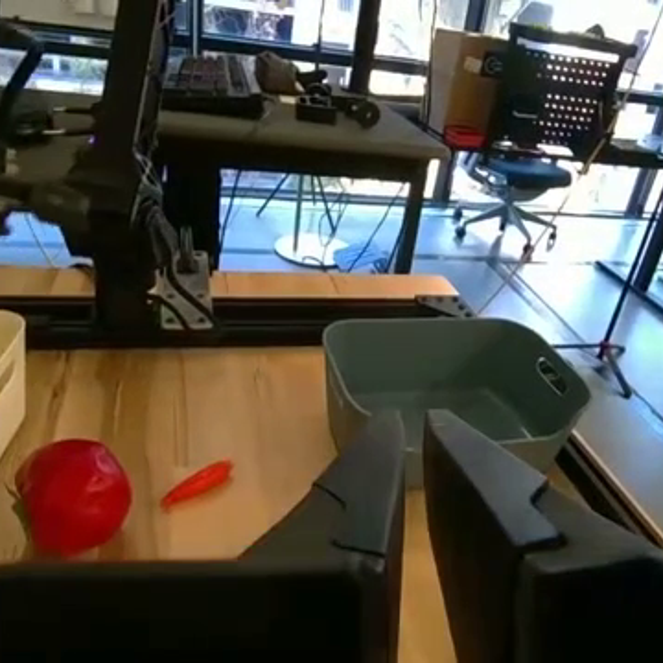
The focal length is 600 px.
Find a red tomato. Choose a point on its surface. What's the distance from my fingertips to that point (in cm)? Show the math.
Where the fingertips would meet: pixel (424, 436), depth ≈ 10.9 cm
Red tomato: pixel (70, 477), depth ≈ 34.6 cm
Ahead = object depth − fingertip depth = 34.6 − 10.9 = 23.7 cm
Right of the fingertips ≈ -18.3 cm
Down from the fingertips ≈ 6.5 cm
Straight-line distance = √(ahead² + right² + down²) = √(23.7² + (-18.3)² + 6.5²) = 30.6 cm
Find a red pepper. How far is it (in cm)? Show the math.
Location: (210, 477)
Edge pixels: (160, 502), (231, 466)
Span in pixels = √((231 − 160)² + (502 − 466)²) = 80 px
Actual span ≈ 5.4 cm
Distance from the camera = focal length × actual span / span in pixels = 600 × 5.4 / 80 = 40.5 cm
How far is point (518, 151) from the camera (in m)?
2.317
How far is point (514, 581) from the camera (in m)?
0.061
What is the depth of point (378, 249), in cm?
317.8
